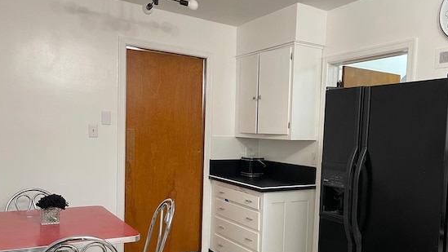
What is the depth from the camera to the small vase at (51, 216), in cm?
232.0
